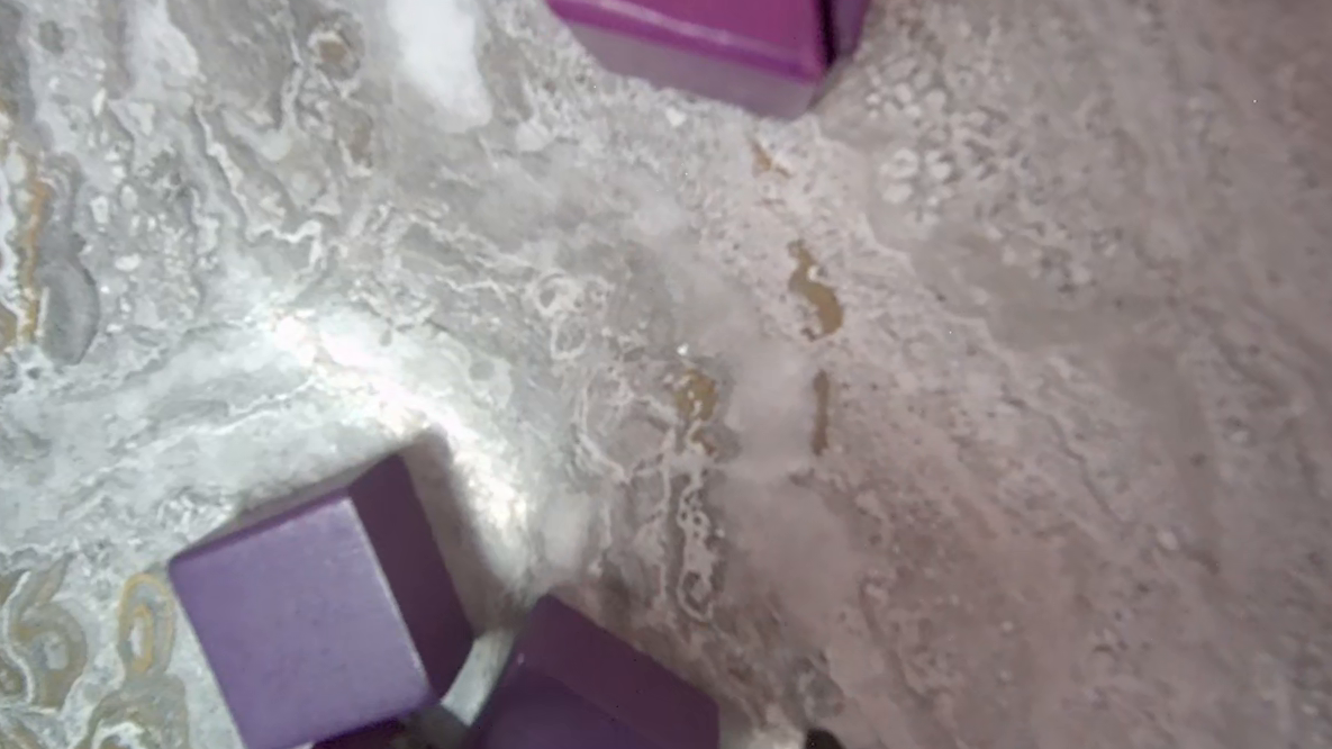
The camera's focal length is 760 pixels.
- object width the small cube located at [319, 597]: 3 cm
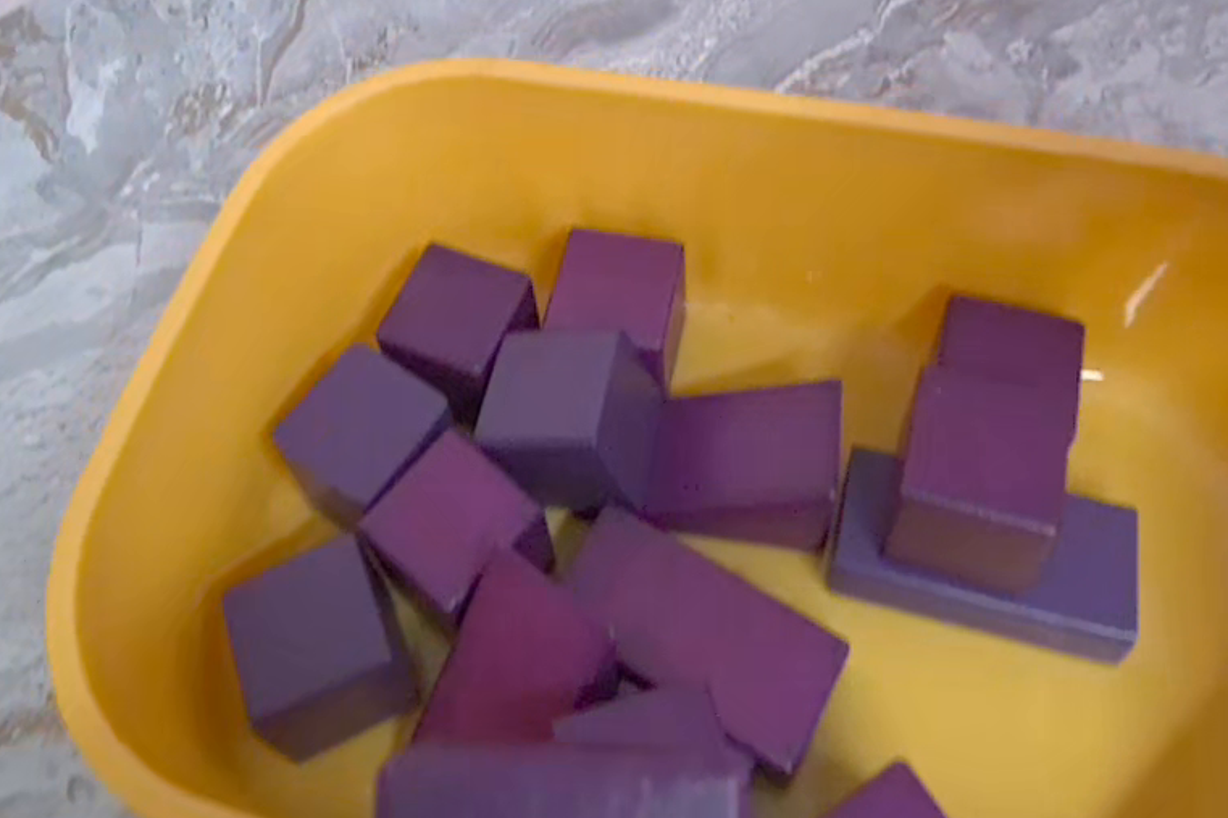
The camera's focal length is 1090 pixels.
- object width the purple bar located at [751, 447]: 4 cm
